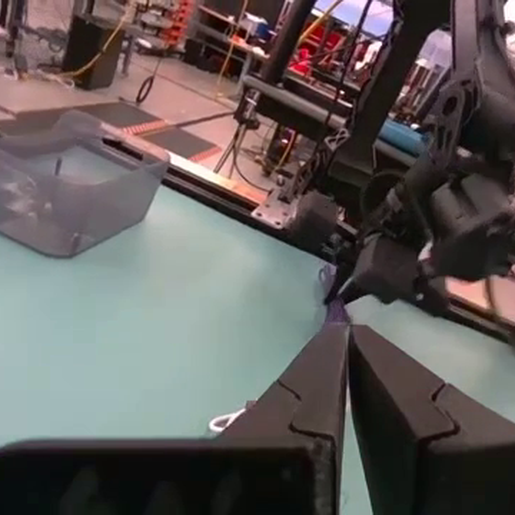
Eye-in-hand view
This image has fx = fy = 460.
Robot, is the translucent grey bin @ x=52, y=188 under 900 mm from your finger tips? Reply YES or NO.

YES

